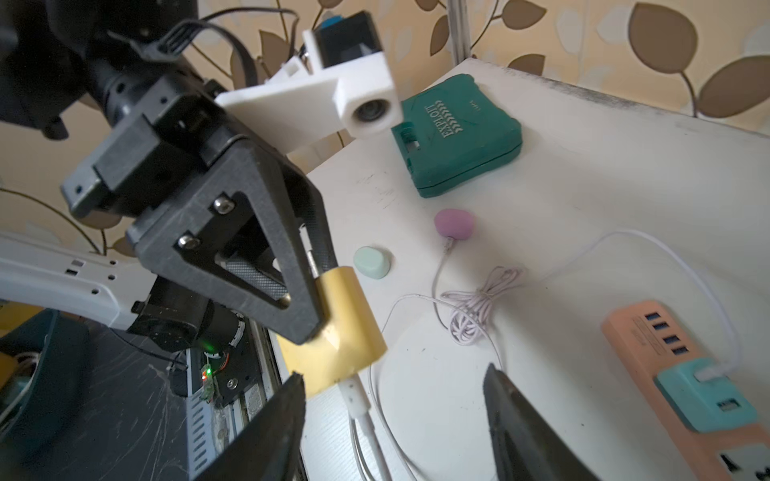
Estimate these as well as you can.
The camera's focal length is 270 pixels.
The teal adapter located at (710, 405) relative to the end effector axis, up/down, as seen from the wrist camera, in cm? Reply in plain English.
Go 10.9 cm down.

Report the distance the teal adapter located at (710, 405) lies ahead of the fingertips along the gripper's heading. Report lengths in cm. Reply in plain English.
Still 6.7 cm.

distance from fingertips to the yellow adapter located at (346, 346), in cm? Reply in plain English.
About 2.9 cm straight-line.

